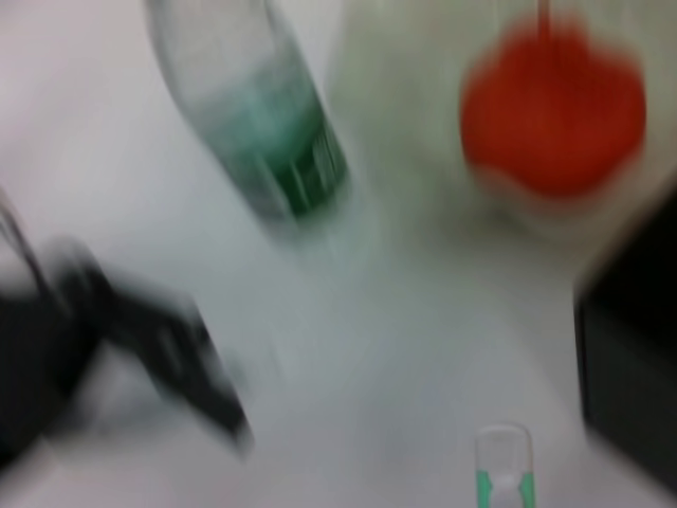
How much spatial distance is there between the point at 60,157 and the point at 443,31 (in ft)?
0.939

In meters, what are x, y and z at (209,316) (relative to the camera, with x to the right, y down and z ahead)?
(-0.076, 0.034, 0.358)

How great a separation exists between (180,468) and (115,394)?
0.201 ft

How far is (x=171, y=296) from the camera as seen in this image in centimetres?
37.5

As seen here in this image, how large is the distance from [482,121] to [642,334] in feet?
0.492

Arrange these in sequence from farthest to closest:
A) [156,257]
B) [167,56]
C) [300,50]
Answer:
[300,50]
[156,257]
[167,56]

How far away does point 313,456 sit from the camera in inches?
11.81

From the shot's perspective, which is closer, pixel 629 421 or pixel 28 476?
pixel 629 421

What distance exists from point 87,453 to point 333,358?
14.0 centimetres

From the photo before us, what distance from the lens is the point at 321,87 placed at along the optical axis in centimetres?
42.1

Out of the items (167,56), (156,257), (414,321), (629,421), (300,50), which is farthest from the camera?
(300,50)

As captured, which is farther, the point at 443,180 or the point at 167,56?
the point at 443,180

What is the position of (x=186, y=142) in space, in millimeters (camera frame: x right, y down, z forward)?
(-108, -77, 438)

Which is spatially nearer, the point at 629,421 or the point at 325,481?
the point at 629,421

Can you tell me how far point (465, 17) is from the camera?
1.257 feet

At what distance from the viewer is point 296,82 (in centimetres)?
28.4

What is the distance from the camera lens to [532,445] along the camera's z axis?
0.894ft

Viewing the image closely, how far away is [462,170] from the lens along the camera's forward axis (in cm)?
34.2

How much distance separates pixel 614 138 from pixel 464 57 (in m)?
0.131

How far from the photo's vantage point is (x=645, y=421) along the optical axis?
21.2 cm

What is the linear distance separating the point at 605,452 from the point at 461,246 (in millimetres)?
118

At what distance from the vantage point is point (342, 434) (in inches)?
11.84

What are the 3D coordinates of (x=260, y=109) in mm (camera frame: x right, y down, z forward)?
(-37, -64, 280)
